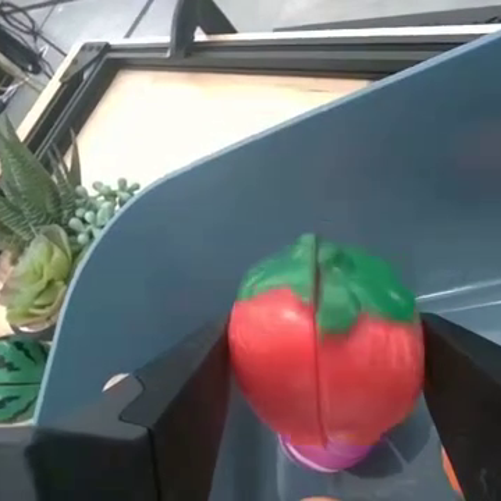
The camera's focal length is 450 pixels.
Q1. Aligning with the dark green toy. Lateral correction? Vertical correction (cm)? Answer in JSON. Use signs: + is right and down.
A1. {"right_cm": -19.6, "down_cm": 12.3}

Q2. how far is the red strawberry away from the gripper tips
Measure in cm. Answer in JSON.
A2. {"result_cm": 2.5}

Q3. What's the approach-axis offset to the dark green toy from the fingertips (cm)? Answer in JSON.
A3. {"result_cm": 15.9}

